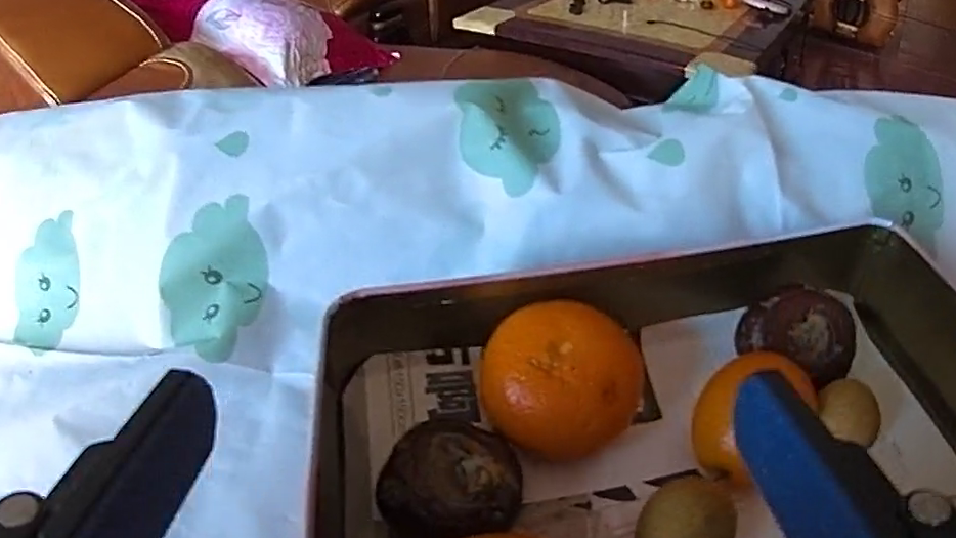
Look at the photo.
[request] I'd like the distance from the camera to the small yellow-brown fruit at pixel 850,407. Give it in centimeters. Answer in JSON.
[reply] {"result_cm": 15.3}
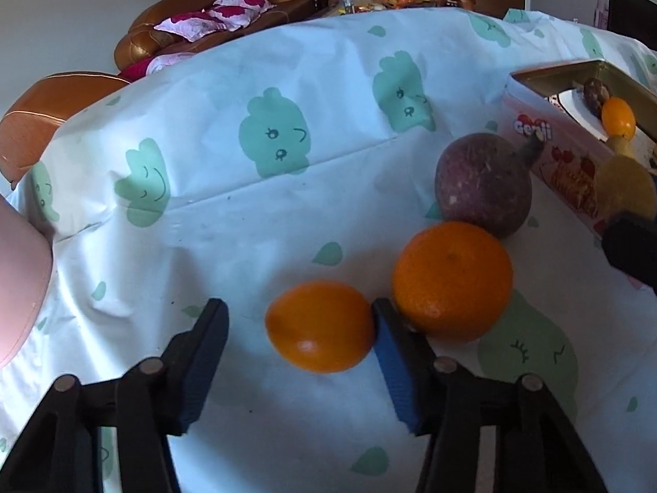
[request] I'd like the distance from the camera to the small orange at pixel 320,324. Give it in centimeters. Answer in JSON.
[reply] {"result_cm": 9.9}
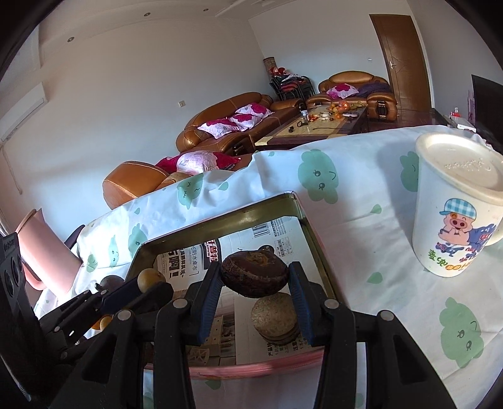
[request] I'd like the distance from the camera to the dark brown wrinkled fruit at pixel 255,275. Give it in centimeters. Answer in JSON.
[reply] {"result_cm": 10.3}
